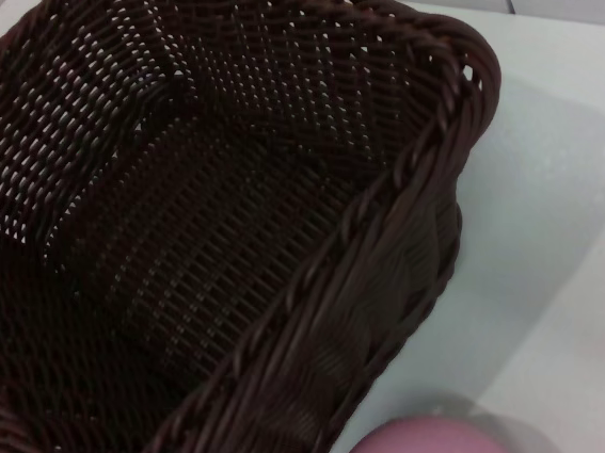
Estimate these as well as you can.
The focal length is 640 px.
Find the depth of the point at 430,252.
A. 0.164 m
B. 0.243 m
B.
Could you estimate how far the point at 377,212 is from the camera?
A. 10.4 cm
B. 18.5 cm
B.
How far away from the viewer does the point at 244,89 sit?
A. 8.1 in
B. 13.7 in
B.
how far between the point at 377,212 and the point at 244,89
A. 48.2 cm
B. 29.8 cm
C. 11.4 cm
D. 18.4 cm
D.
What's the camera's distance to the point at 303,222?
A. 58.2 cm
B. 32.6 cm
B.
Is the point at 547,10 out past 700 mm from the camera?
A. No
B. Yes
A.
